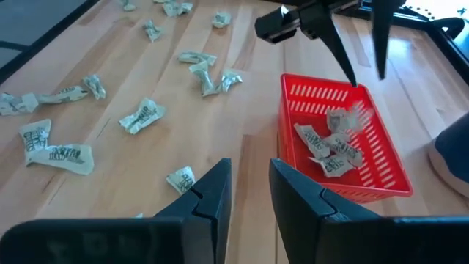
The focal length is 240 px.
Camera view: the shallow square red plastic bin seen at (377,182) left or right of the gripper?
Pretty sure it's right.
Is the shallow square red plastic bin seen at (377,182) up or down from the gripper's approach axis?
It's down.
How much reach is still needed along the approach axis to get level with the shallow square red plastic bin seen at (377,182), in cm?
Something like 11.9 centimeters.
